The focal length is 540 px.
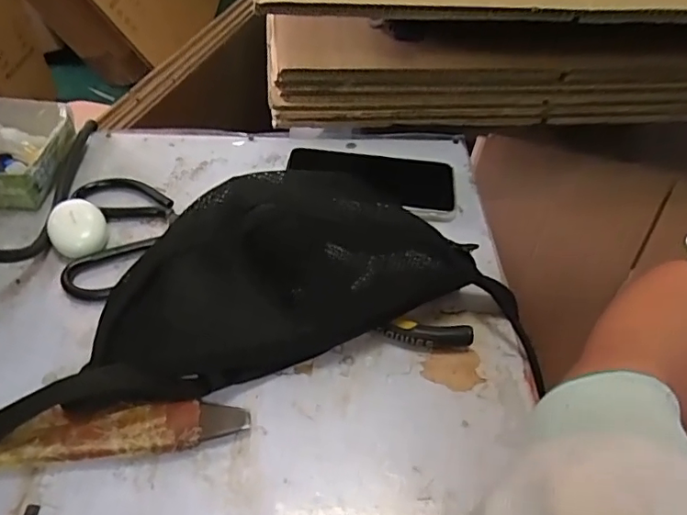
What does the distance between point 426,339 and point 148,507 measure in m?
0.219

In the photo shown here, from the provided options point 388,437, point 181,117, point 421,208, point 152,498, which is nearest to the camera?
point 152,498

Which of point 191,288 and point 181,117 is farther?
point 181,117

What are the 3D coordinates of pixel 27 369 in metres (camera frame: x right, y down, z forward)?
(-0.229, 0.081, 0.368)

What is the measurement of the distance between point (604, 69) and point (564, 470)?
0.505 m

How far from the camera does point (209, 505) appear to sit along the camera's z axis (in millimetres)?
318

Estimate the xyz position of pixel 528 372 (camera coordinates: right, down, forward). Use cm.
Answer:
(13.3, 8.4, 40.2)

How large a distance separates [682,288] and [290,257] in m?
0.257

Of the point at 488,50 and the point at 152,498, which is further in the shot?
the point at 488,50

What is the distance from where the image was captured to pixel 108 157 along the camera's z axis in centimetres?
54.1

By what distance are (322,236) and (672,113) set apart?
455mm

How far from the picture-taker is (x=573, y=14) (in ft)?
1.669

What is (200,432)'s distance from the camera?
13.20 inches

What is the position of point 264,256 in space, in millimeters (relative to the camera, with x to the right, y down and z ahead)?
(-56, 0, 376)

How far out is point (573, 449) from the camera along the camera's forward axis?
20.5 centimetres

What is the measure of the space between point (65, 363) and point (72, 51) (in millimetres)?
2065

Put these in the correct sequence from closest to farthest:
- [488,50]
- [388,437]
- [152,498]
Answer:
[152,498], [388,437], [488,50]

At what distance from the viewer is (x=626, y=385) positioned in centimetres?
25.0

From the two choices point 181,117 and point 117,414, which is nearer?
point 117,414

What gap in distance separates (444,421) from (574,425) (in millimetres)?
154

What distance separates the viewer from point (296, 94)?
0.563 m

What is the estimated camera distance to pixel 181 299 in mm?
367

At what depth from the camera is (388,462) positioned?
1.139ft
